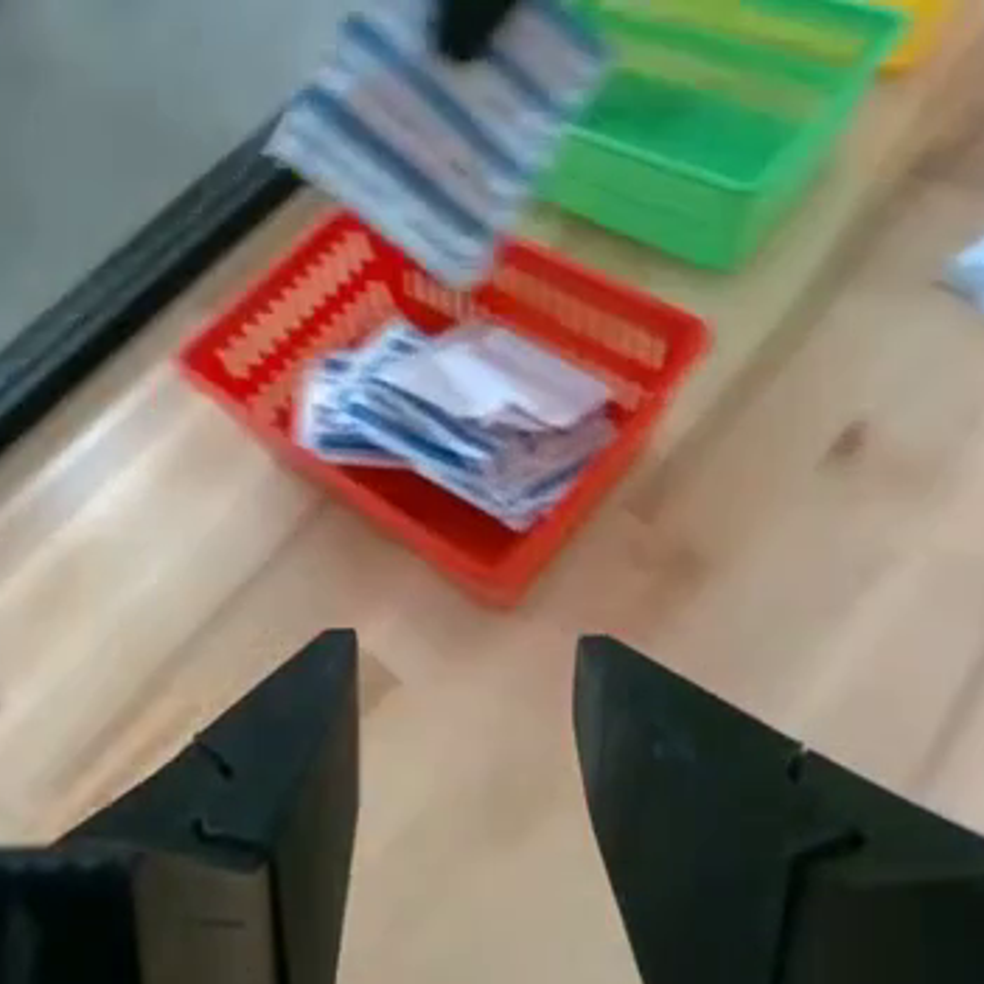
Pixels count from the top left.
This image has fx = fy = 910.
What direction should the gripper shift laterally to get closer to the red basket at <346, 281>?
left
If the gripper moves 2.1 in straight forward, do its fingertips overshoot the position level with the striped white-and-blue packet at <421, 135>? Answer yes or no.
no
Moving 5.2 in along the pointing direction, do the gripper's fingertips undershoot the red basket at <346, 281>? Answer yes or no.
yes
